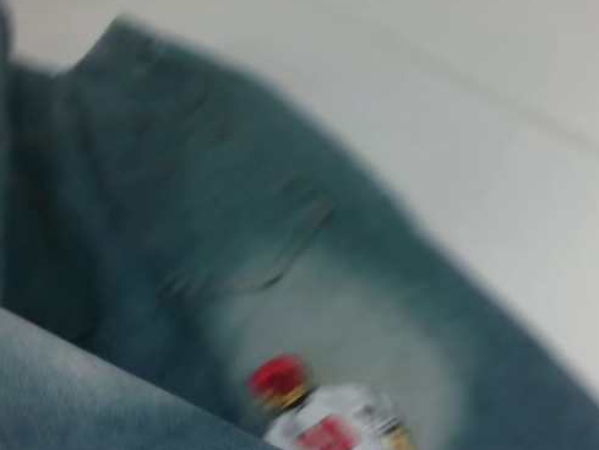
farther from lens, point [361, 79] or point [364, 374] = point [361, 79]
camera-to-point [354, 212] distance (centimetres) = 41
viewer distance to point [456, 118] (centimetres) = 46
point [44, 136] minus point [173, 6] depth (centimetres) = -14
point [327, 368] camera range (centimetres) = 34
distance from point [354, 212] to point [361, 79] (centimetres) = 13
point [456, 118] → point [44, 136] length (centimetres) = 26
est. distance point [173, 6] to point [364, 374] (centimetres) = 40
